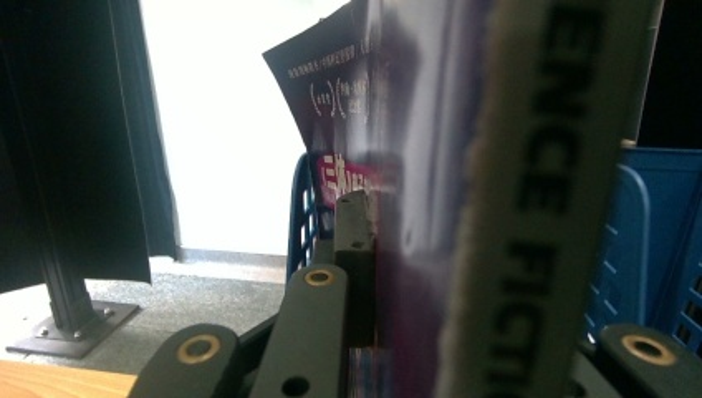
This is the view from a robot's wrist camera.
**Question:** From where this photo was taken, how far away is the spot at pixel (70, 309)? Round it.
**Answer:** 130 centimeters

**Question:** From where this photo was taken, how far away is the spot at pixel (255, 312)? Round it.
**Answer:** 147 centimeters

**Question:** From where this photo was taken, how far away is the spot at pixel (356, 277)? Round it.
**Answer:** 9 centimeters

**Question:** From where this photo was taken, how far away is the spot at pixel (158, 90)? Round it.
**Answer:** 161 centimeters

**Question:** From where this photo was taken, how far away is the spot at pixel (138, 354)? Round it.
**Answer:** 124 centimeters

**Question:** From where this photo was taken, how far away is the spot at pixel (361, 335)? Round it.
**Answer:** 9 centimeters

